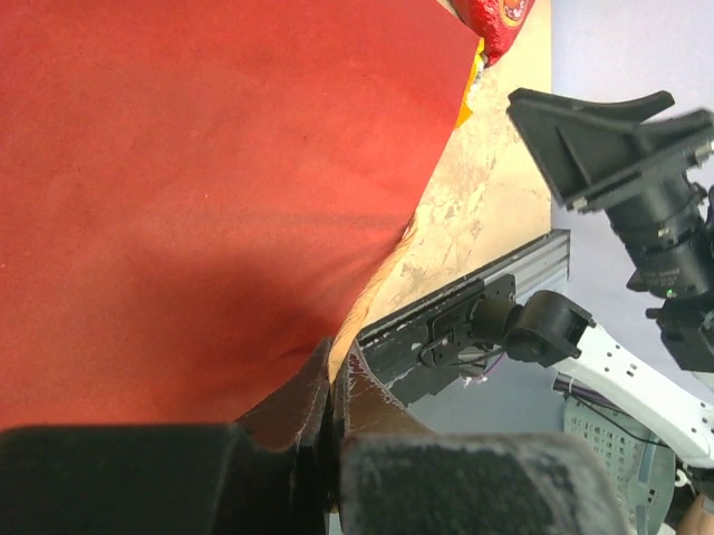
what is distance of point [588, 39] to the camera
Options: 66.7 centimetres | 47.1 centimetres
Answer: 66.7 centimetres
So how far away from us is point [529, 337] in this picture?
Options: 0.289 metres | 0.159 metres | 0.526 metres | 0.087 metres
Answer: 0.526 metres
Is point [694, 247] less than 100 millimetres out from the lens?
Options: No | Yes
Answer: No
